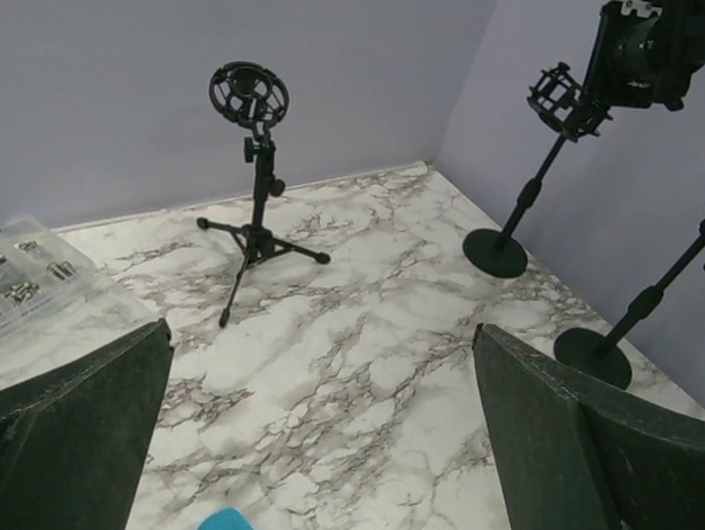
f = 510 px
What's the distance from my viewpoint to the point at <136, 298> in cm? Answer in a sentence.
Measured from the camera, the point at <136, 298> is 62.4 cm away.
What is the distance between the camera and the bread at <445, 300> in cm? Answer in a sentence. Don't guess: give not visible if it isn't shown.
not visible
